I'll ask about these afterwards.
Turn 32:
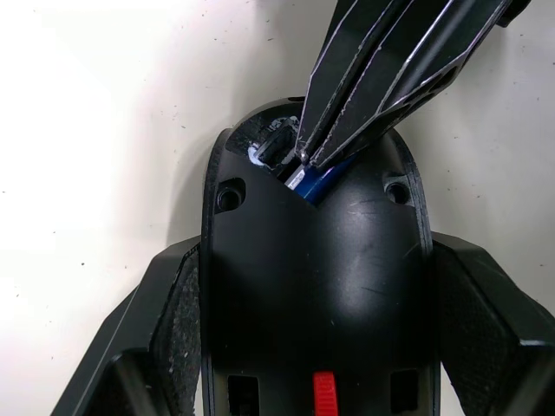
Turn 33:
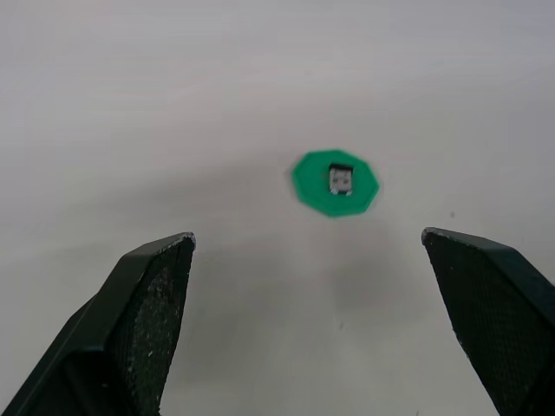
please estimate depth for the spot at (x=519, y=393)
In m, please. 0.063 metres
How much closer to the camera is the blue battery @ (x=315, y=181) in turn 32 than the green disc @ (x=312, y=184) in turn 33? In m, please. 0.114 metres
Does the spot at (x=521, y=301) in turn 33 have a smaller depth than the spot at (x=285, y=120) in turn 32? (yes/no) yes
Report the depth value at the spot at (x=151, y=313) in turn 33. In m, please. 0.069 metres
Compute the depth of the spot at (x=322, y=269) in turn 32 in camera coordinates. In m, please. 0.080 metres
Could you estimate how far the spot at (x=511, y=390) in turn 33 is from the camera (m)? 0.065 metres
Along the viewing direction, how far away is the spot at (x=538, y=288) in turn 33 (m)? 0.063 metres
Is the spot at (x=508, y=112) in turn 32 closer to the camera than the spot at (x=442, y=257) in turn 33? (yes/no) no
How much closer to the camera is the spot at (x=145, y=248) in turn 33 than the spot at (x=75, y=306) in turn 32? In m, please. 0.028 metres
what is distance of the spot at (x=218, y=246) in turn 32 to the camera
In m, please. 0.083 metres
